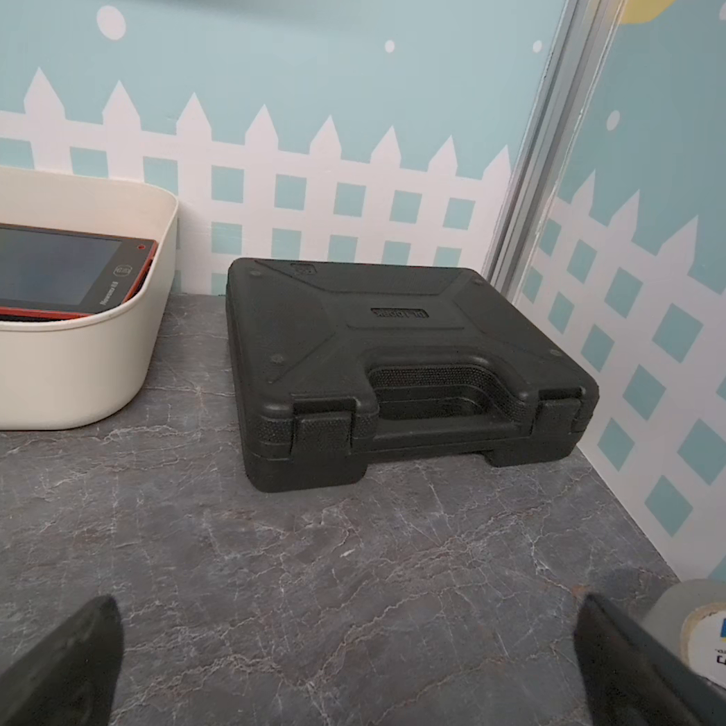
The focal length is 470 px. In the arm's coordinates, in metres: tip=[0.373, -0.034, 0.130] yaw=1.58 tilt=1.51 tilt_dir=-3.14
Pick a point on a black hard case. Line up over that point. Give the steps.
Black hard case: pixel (386, 361)
Spot straight below the gripper: below the image
Error right in the image ≈ 0.027 m
Error up in the image ≈ 0.203 m
Image right, in the arm's axes = (cos(yaw), sin(yaw)) = (cos(1.58), sin(1.58)) = (-0.009, 1.000)
Image up, in the arm's axes = (-sin(yaw), cos(yaw)) = (-1.000, -0.009)
Move = error right × image right + error up × image up = 0.027 × (-0.009, 1.000) + 0.203 × (-1.000, -0.009) = (-0.203, 0.025) m
New position = tip + move = (0.373, -0.034) + (-0.203, 0.025) = (0.170, -0.009) m
Length of the move = √((-0.203)² + 0.025²) = 0.205 m
Lined up before moving (within 0.02 m)? 0.205 ≥ 0.02, so no
